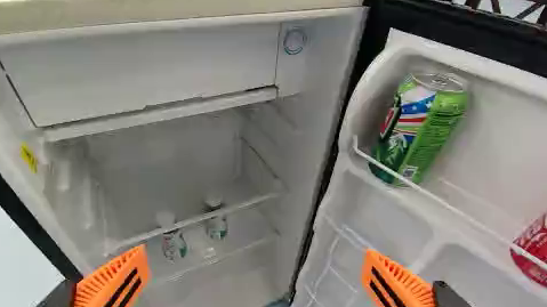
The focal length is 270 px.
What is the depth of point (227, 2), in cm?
26.1
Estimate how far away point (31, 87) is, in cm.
28.8
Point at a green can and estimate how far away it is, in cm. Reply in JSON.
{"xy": [426, 111], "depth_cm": 25.9}
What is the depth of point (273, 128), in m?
0.605
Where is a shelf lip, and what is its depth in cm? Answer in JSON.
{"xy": [200, 105], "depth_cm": 41.6}
